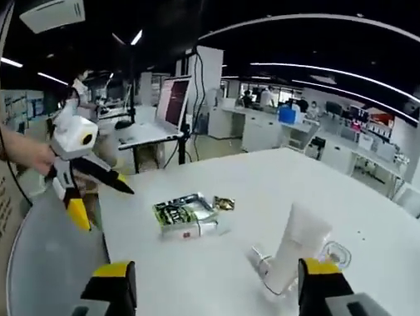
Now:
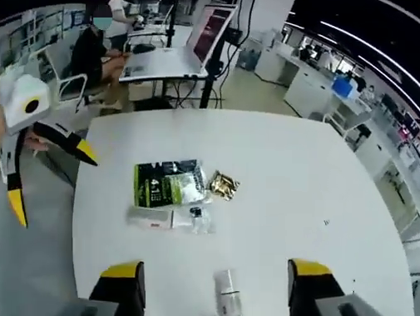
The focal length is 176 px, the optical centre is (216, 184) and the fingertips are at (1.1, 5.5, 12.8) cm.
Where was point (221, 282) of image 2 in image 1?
[254, 258]
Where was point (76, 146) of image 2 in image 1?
[116, 178]
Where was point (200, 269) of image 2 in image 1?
[232, 256]
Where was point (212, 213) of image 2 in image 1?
[223, 220]
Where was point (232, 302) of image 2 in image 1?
[269, 266]
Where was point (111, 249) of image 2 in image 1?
[153, 263]
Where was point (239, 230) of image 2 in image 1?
[249, 225]
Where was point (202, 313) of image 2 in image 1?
[250, 284]
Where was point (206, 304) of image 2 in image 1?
[249, 277]
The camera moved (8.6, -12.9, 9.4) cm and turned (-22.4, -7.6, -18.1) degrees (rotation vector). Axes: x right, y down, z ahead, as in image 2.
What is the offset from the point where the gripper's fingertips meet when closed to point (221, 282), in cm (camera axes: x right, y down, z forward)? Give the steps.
In image 1: (254, 258)
Lens distortion: significant, but it mostly cancels in the depth
Without the rotation = (254, 258) rotated by (22.4, 7.6, 18.1) degrees = (261, 198)
Disparity in y = 198 - 282 = -84 px
Pixels from centre = 198 - 184 = 14 px
Depth = (focal length × move down - pixels from centre × move ahead) / disparity = (176 × (-12.9) - 14 × 9.4) / (-84) = (-2270.4 - 131.6) / (-84) = -2402 / (-84) = 28.6 cm
Right of the camera ≈ 1.0 cm
Down from the camera ≈ 18.0 cm
Offset = (right, down, depth) - fingertips = (1.0, 18.0, 28.6) - (1.1, 5.5, 12.8) = (-0.1, 12.5, 15.8) cm
Between the fingers? no
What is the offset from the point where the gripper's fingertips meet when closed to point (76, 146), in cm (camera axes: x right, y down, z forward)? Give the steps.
In image 1: (116, 178)
Lens distortion: too large to triangulate
Estimated depth ≈ 20.0 cm
Right of the camera ≈ -21.5 cm
Down from the camera ≈ -5.8 cm
Offset = (right, down, depth) - fingertips = (-21.5, -5.8, 20.0) - (1.1, 5.5, 12.8) = (-22.6, -11.3, 7.2) cm
Between the fingers? no
